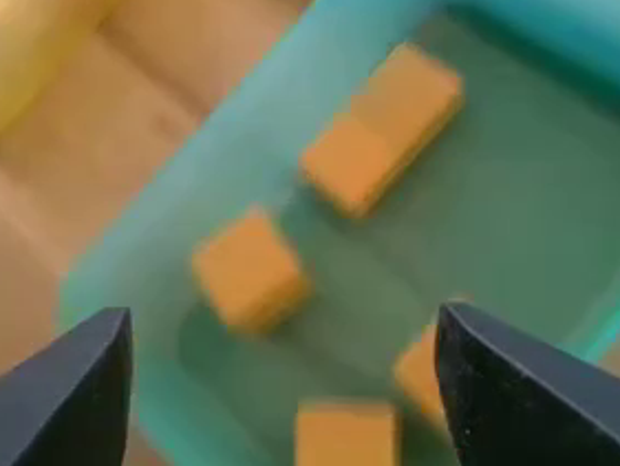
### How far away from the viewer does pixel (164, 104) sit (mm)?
About 308 mm.

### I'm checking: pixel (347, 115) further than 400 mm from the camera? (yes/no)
no

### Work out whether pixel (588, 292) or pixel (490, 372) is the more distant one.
It would be pixel (588, 292).

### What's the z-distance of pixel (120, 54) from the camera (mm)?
Depth: 321 mm.

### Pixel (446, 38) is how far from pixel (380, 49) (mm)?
Around 30 mm.

